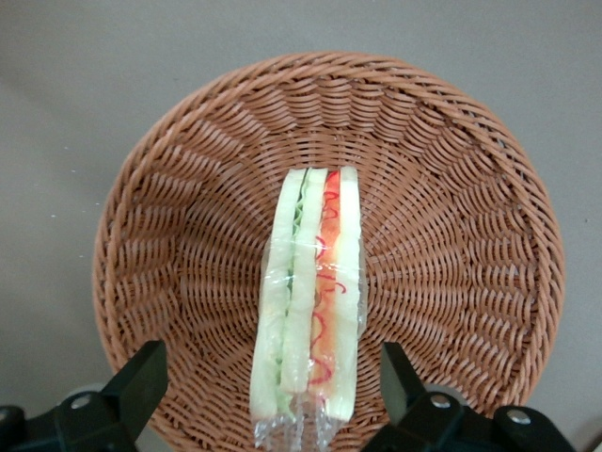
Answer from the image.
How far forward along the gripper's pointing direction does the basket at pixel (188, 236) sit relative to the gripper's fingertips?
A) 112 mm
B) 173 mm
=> A
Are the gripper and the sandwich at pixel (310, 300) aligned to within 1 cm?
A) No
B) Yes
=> A
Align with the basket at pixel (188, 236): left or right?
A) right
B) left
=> B
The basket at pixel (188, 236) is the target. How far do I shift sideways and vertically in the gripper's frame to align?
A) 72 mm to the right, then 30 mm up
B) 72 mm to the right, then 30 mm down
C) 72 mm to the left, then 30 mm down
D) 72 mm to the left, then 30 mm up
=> D
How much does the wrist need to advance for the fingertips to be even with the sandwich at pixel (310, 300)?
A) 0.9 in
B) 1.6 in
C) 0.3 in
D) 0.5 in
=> A
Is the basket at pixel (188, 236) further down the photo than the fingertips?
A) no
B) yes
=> A
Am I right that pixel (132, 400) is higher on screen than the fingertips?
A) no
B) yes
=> A
